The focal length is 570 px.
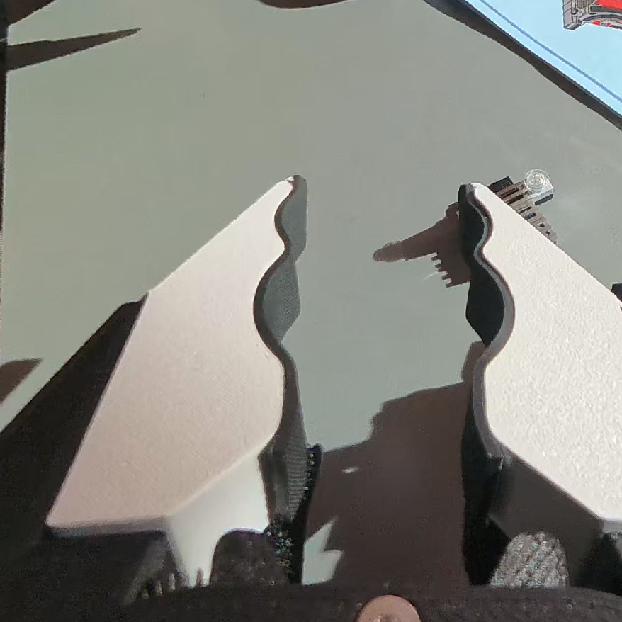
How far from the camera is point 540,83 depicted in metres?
0.203

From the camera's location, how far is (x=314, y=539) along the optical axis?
169 mm

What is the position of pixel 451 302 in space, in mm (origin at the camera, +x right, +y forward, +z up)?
(47, 181, 4)

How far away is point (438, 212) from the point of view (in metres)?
0.196

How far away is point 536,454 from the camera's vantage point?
7.0 cm

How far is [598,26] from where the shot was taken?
0.203m

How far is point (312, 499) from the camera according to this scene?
0.569 ft

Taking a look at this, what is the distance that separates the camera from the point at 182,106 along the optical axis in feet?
0.852

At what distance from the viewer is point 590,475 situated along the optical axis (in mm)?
67

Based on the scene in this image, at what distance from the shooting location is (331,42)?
247 mm

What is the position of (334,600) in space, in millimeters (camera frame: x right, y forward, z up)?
(3, 57, -26)
